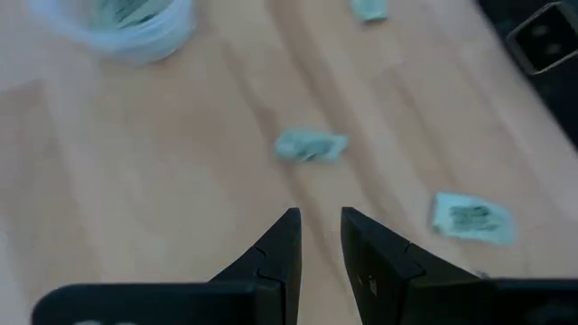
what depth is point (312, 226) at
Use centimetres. ~21.0 cm
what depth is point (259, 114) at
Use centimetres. ~22.7 cm
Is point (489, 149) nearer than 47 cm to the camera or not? Yes
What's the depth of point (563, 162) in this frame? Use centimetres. ~23.9 cm
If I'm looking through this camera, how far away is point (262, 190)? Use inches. ~8.4 in
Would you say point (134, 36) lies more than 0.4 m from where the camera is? No
